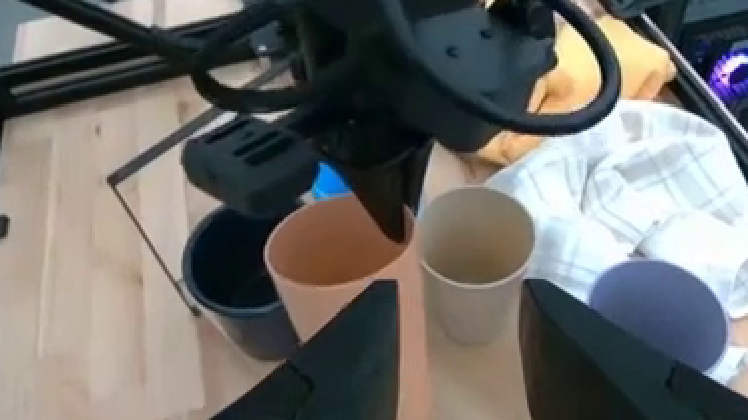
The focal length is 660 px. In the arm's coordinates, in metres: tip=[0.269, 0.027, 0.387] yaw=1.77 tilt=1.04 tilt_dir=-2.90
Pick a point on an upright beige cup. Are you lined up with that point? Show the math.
Upright beige cup: pixel (477, 254)
Spot straight below the gripper: below the image
Gap right in the image: about 0.019 m
Gap up in the image: about 0.215 m
Image right, in the arm's axes = (cos(yaw), sin(yaw)) = (cos(1.77), sin(1.77)) = (-0.198, 0.980)
Image up, in the arm's axes = (-sin(yaw), cos(yaw)) = (-0.980, -0.198)
Move = gap right * image right + gap up * image up = 0.019 * (-0.198, 0.980) + 0.215 * (-0.980, -0.198) = (-0.214, -0.024) m
New position = tip + move = (0.269, 0.027) + (-0.214, -0.024) = (0.055, 0.003) m
Length of the move = sqrt((-0.214)^2 + (-0.024)^2) = 0.215 m
Lined up (within 0.02 m)? 0.215 >= 0.02, so no
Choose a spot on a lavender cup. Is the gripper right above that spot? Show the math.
Lavender cup: pixel (658, 316)
Spot straight below the gripper: below the image
Gap right in the image: about 0.124 m
Gap up in the image: about 0.139 m
Image right, in the arm's axes = (cos(yaw), sin(yaw)) = (cos(1.77), sin(1.77)) = (-0.198, 0.980)
Image up, in the arm's axes = (-sin(yaw), cos(yaw)) = (-0.980, -0.198)
Move = gap right * image right + gap up * image up = 0.124 * (-0.198, 0.980) + 0.139 * (-0.980, -0.198) = (-0.161, 0.094) m
New position = tip + move = (0.269, 0.027) + (-0.161, 0.094) = (0.108, 0.121) m
Length of the move = sqrt((-0.161)^2 + 0.094^2) = 0.186 m
Lined up (within 0.02 m)? 0.186 >= 0.02, so no
